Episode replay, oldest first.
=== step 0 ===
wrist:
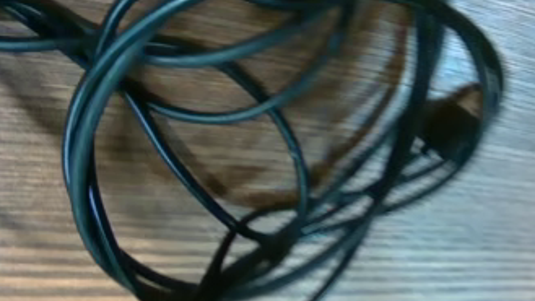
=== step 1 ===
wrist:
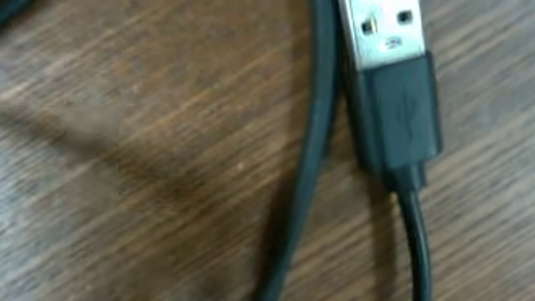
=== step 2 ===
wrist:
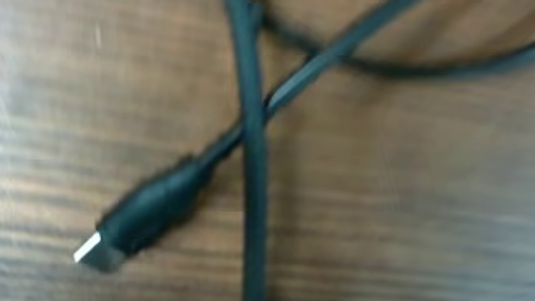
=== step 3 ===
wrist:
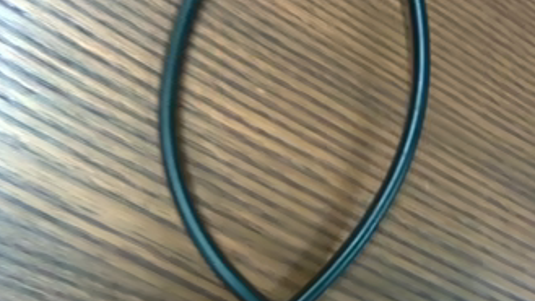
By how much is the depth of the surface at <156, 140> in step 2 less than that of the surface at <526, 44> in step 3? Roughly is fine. 23 mm.
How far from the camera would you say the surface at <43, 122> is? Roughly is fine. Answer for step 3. 96 mm.
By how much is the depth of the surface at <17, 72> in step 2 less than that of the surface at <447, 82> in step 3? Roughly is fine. 20 mm.
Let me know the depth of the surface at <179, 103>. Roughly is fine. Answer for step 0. 151 mm.
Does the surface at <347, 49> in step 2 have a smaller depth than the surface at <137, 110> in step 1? No.
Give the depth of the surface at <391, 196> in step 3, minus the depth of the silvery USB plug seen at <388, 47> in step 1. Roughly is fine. 23 mm.
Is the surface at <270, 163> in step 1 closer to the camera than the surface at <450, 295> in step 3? Yes.
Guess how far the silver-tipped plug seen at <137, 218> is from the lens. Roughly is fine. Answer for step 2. 99 mm.
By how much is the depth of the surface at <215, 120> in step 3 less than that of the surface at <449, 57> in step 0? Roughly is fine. 71 mm.
